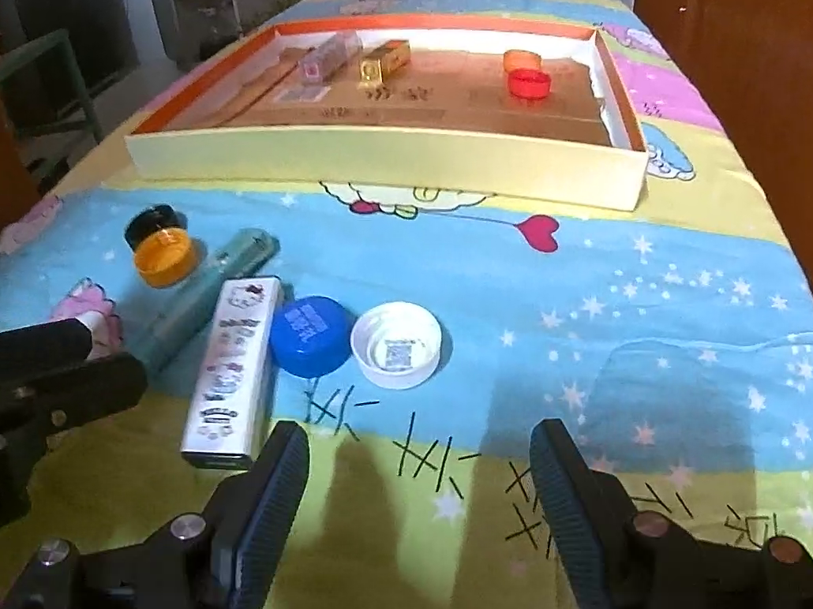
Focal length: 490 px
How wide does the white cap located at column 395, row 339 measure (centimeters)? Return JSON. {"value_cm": 3.1}
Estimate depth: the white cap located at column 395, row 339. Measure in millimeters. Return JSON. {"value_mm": 169}
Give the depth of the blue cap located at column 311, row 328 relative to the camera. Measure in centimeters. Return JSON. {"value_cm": 16.8}
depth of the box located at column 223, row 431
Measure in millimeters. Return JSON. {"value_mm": 144}
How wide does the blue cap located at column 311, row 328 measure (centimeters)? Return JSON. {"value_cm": 2.9}
